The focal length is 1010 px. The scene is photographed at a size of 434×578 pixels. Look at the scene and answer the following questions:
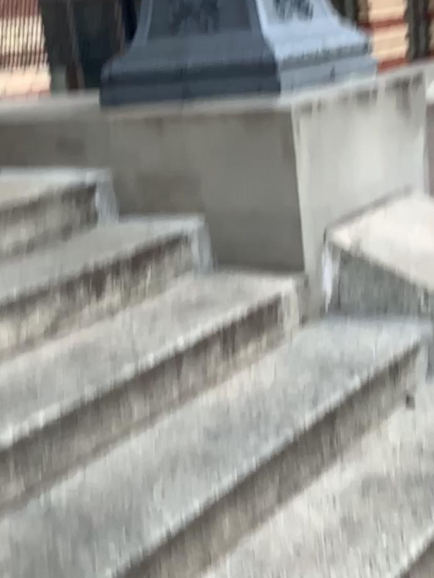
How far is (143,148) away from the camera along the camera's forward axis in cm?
291

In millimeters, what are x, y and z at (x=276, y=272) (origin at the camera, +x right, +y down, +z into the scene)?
(161, -45, 2738)

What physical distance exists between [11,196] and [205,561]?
1270mm

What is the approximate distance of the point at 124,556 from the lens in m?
1.70

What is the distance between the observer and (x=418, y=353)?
2.51 m

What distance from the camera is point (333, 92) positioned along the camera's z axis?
9.17ft

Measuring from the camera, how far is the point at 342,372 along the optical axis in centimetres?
236

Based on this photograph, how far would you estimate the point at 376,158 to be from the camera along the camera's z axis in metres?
3.03

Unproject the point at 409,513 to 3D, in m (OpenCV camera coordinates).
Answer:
(0.38, 0.44, 1.97)

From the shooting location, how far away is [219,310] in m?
2.46

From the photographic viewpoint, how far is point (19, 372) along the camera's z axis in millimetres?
2117

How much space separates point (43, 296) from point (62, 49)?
1.35 metres

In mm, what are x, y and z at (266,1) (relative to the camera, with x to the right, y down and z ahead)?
(144, -826, 2919)

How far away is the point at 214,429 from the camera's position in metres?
2.11
